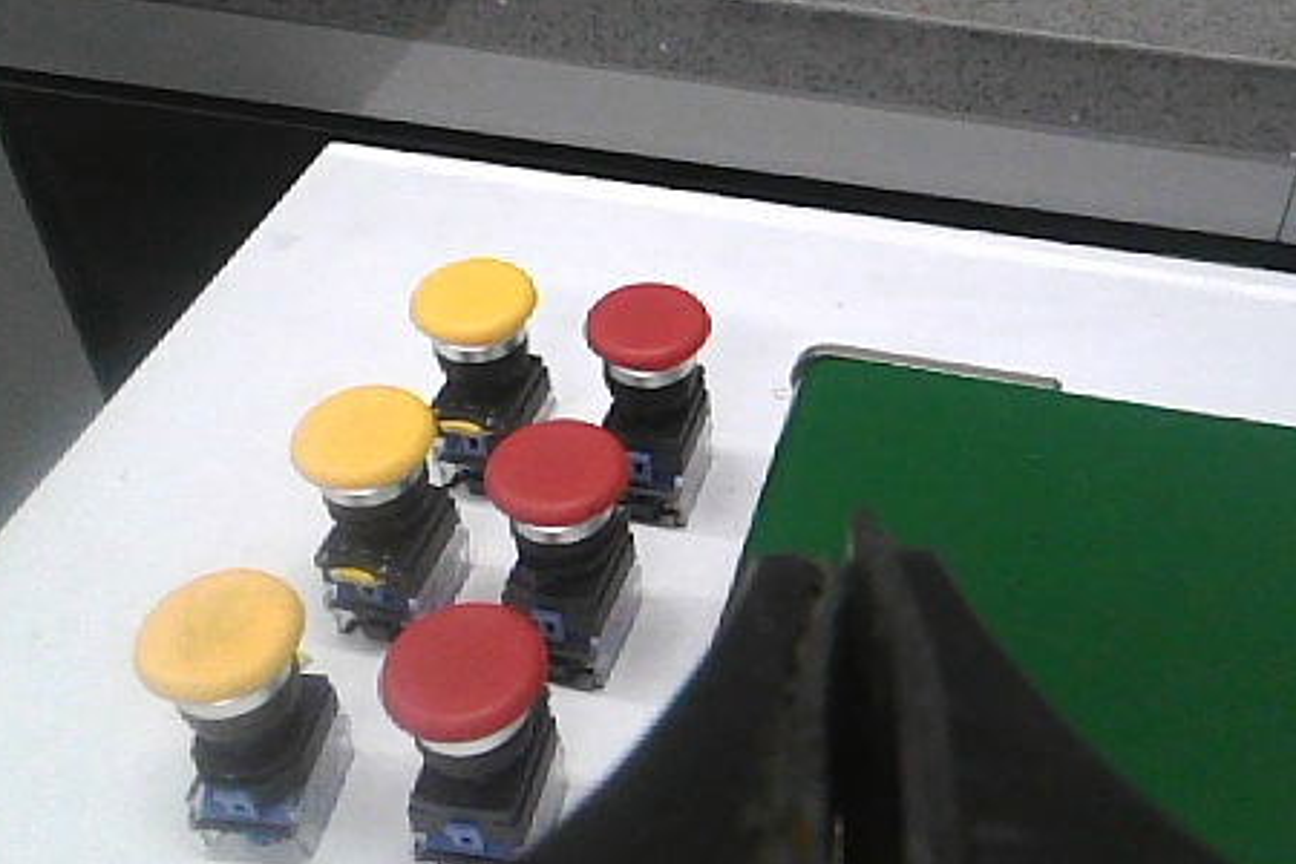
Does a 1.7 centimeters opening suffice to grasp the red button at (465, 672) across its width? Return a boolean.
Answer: False
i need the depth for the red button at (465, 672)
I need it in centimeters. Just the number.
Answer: 33.5
